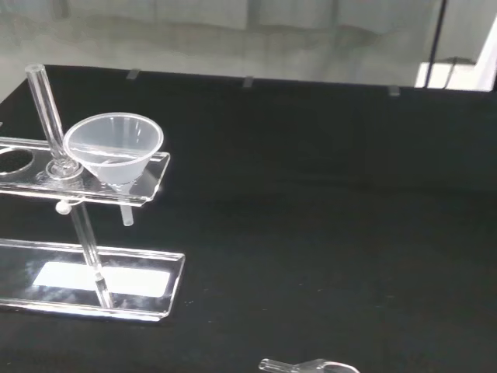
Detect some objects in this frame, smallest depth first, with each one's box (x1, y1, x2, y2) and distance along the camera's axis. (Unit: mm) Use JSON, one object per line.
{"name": "clear acrylic funnel stand", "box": [0, 64, 185, 322], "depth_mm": 481}
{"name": "clear plastic funnel", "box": [64, 113, 164, 185], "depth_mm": 489}

